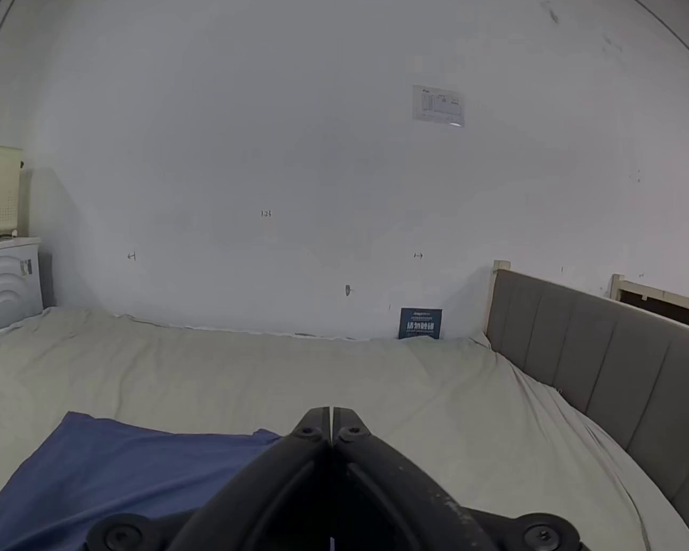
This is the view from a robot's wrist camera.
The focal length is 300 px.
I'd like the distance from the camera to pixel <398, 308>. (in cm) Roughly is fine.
122 centimetres.
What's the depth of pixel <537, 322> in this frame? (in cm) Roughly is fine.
79 centimetres.
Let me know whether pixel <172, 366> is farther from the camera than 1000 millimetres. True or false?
False.
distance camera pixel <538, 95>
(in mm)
1089 millimetres.
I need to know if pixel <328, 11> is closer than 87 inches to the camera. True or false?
True.
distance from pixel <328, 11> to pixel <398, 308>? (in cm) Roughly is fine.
136 centimetres.
